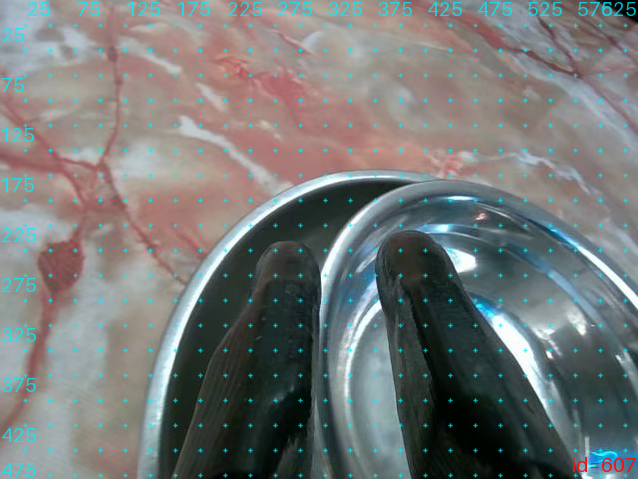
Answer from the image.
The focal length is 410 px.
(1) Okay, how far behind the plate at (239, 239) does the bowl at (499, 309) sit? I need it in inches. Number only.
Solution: 1.1
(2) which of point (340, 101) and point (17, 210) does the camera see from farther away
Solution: point (340, 101)
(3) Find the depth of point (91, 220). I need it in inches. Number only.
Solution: 6.1
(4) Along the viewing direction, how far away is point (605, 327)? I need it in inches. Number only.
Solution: 5.9
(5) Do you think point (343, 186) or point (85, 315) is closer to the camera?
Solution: point (85, 315)
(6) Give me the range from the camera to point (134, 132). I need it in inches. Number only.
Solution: 7.3
